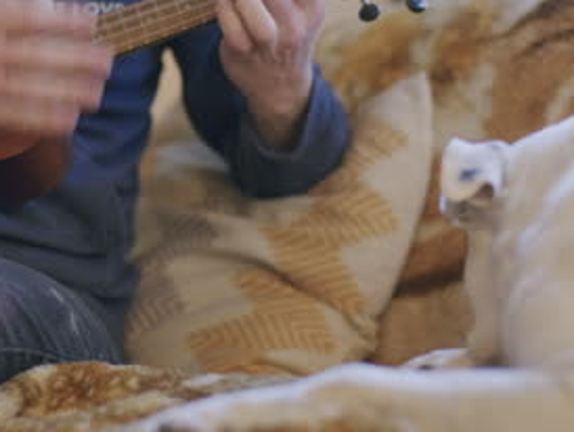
Q: What is the distance between the camera and the pillow in metres? Tell me briefly.
A: About 1.58 m.
Q: What's the depth of the ukulele at (9, 158) in this frame in metres? Tell me briefly.
A: Somewhere near 1.45 m.
